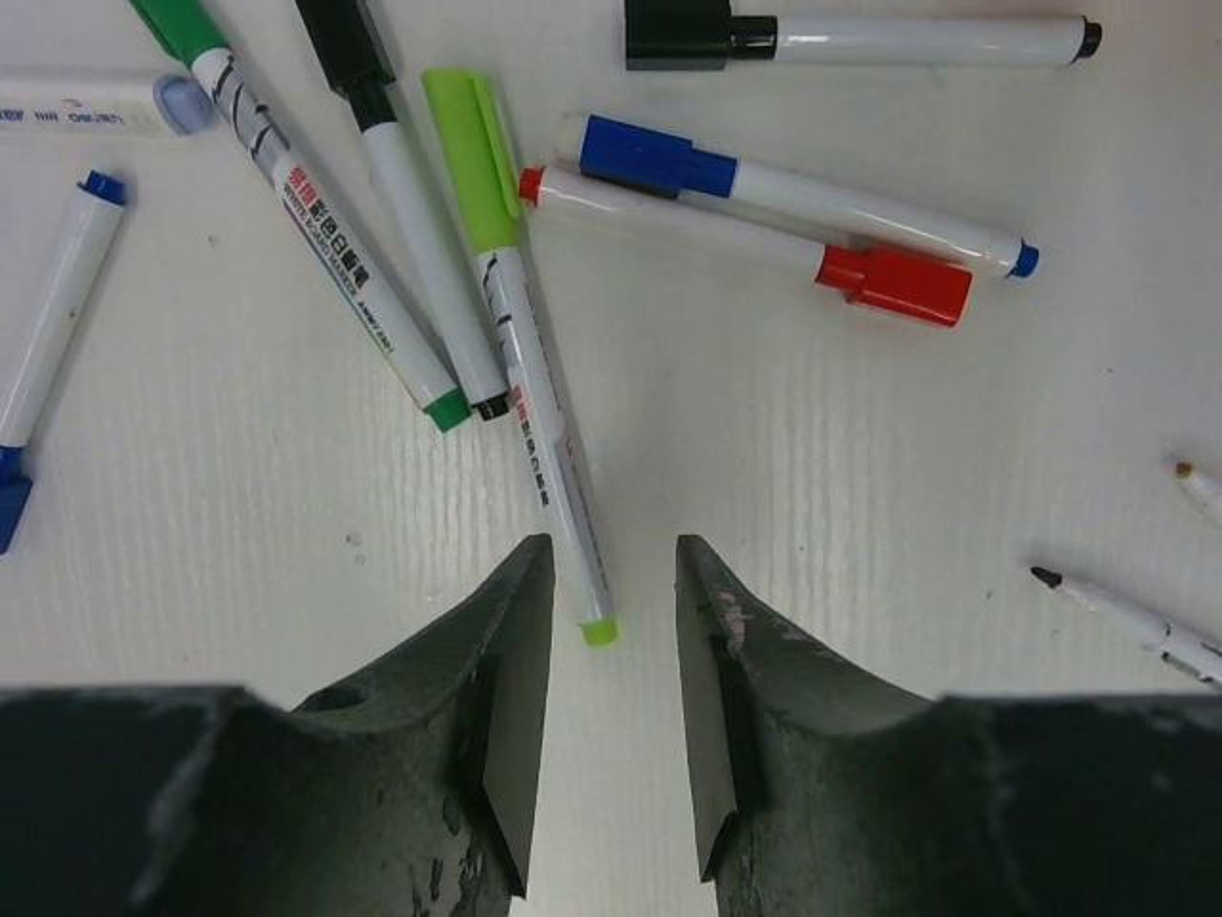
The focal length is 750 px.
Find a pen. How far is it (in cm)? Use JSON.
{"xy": [461, 94], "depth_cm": 16.3}
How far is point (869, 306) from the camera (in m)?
0.171
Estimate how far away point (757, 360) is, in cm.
18.1
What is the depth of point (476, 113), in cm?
16.4
